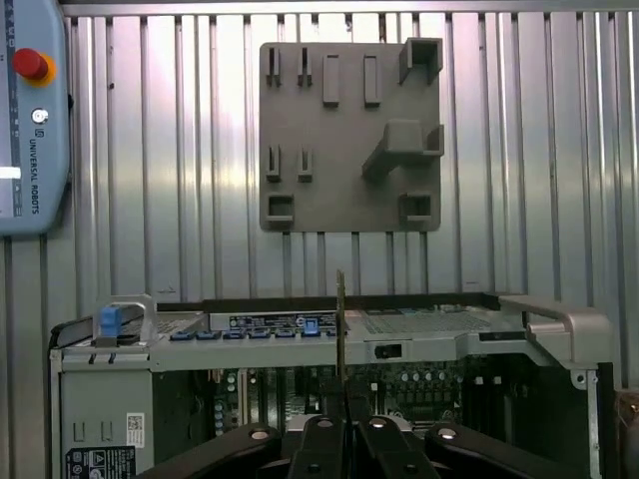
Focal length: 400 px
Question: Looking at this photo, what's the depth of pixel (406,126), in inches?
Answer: Roughly 12.4 inches.

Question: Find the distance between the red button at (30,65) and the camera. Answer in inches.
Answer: About 15.7 inches from the camera.

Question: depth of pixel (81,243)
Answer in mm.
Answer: 449 millimetres, roughly.

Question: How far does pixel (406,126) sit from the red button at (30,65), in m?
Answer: Straight line: 0.384 metres.

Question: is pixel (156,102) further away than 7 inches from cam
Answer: Yes

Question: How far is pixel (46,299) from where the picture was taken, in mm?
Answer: Pixel (46,299) sits about 446 millimetres away.

